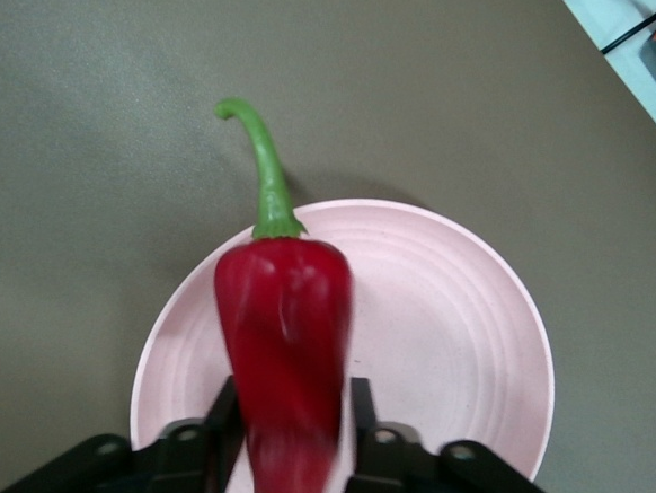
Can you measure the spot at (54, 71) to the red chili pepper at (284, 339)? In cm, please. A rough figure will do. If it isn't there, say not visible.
17 cm
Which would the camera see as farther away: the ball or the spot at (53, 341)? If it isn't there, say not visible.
not visible
